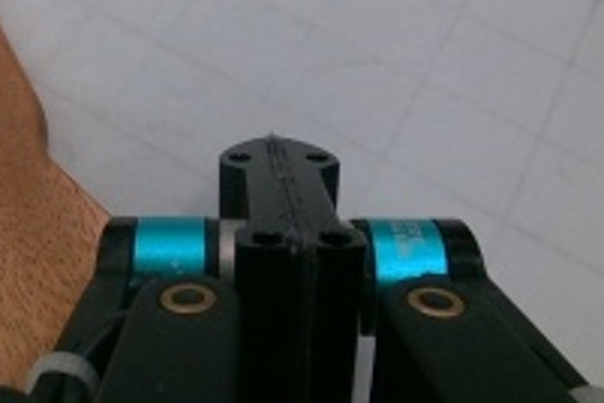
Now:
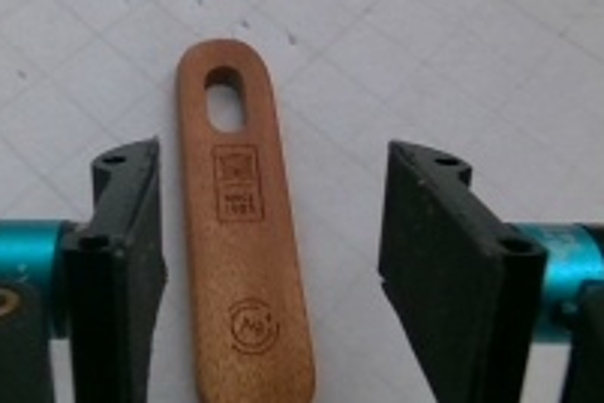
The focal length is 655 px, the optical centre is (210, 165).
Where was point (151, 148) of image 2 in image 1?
moved
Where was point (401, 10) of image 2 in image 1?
out of view
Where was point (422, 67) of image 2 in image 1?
out of view
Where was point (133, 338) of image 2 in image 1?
on the gripper
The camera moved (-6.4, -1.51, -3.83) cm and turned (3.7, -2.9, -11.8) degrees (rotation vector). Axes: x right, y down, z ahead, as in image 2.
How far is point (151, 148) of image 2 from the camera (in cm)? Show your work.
Same point in image 1: it moved, so can't triangulate
Depth by eye ≈ 10.5 cm
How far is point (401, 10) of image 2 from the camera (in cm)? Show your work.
Same point in image 1: out of view, so can't triangulate
Depth by eye ≈ 19.4 cm
